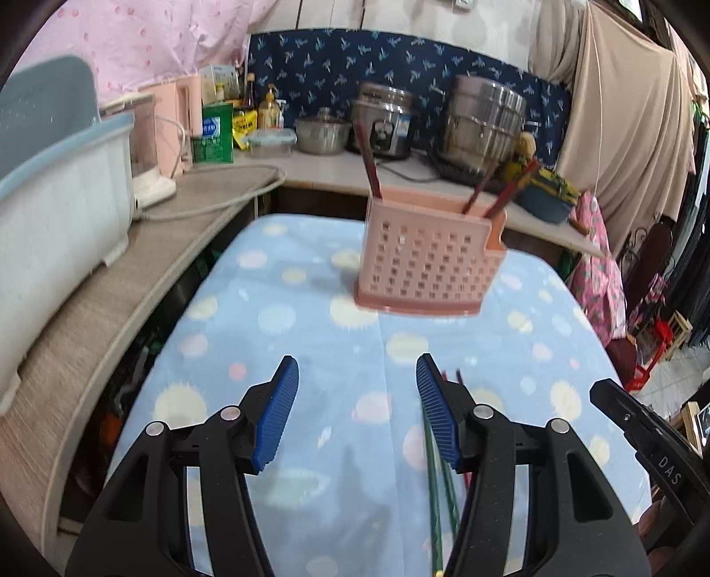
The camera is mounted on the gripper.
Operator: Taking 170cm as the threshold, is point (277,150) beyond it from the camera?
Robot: nope
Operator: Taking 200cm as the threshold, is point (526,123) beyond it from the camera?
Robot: nope
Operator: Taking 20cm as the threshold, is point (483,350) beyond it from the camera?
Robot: yep
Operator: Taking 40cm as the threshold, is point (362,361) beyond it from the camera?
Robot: nope
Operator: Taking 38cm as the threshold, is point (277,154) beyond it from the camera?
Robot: yep
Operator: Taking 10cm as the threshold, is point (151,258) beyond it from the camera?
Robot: yep
